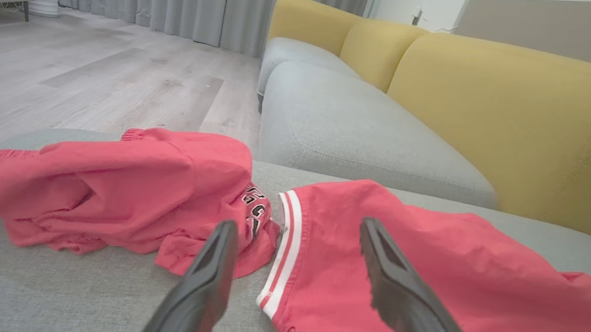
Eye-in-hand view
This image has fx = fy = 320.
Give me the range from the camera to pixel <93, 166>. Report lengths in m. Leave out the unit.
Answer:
0.202
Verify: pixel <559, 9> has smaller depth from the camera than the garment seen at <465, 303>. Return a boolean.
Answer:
false
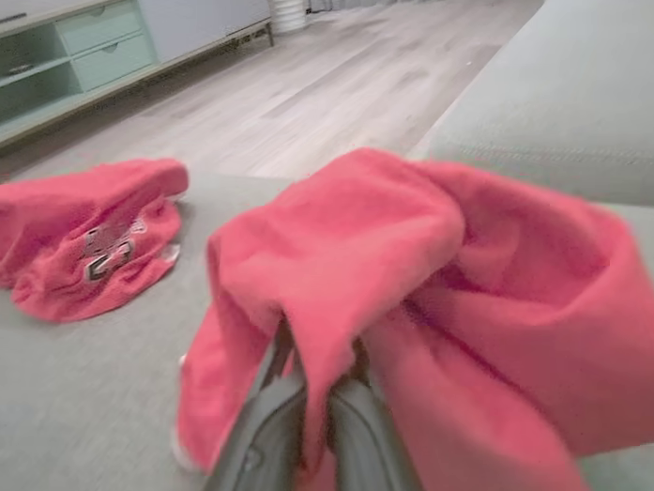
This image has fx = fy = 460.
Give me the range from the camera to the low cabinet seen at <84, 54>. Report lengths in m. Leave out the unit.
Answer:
2.015
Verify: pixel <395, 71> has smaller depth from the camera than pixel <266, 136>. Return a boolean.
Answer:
false
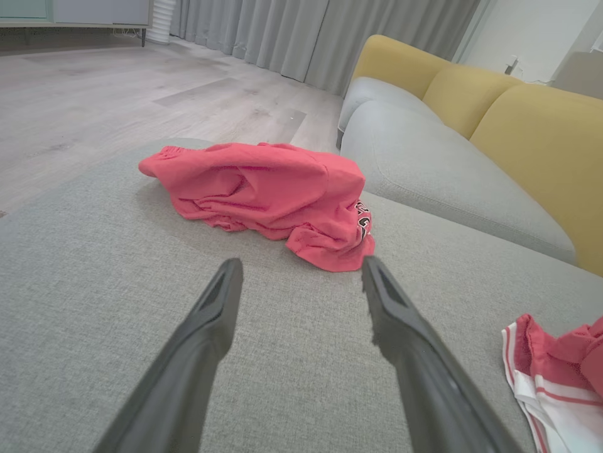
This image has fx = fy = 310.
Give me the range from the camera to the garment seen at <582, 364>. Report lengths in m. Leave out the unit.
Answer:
0.211
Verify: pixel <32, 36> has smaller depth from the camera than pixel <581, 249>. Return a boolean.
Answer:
false
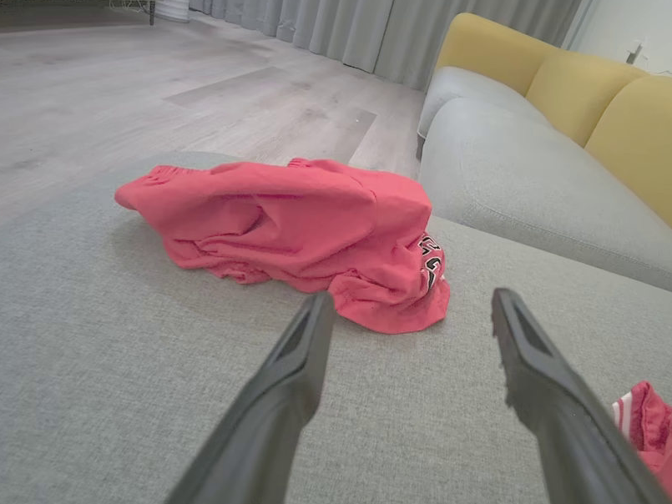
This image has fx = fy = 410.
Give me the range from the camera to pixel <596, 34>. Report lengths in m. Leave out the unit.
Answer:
2.488
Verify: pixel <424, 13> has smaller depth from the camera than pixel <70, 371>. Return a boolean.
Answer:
false
